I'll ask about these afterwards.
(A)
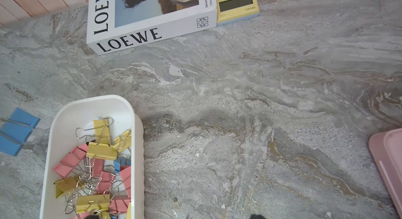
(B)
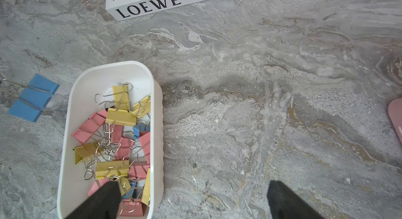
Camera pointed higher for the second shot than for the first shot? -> no
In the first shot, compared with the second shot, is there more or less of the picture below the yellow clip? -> less
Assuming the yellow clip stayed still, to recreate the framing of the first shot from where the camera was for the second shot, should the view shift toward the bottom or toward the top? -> toward the top
